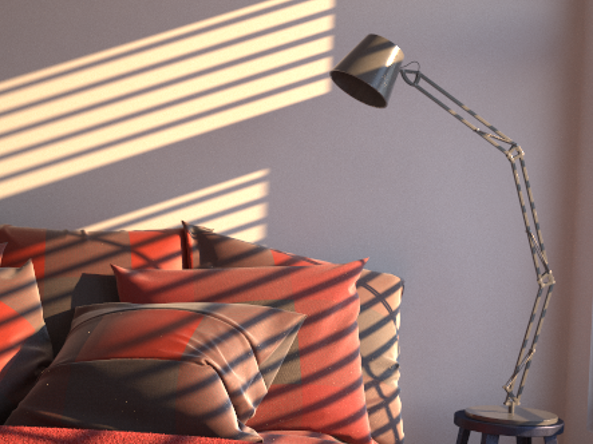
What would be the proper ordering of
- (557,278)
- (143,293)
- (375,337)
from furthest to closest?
(557,278) > (375,337) > (143,293)

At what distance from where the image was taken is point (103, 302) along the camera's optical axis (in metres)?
3.43

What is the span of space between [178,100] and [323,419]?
4.23ft

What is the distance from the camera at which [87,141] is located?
3847 mm

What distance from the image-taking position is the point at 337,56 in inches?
156

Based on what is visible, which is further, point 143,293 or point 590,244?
point 590,244

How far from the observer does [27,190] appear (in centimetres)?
382

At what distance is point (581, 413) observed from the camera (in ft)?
13.0

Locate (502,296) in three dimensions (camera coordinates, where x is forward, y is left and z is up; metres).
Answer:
(4.07, -0.71, -0.25)

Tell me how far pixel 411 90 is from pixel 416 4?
0.29 meters

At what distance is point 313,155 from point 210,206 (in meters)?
0.39

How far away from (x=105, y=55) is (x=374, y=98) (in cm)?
93

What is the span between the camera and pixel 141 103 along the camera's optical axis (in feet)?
12.7

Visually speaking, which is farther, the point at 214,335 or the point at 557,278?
the point at 557,278

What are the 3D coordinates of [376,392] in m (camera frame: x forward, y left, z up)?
(3.49, -0.24, -0.50)

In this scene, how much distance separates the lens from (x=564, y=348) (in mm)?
4105

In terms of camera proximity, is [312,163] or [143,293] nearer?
[143,293]

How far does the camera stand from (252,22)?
393 cm

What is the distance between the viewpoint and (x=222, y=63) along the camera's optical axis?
3912 mm

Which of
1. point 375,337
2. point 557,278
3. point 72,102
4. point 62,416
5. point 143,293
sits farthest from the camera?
point 557,278

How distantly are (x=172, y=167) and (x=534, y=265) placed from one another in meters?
1.21

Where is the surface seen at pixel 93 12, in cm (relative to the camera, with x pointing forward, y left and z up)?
(385, 66, 68)

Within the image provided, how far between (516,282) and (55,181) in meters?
1.59
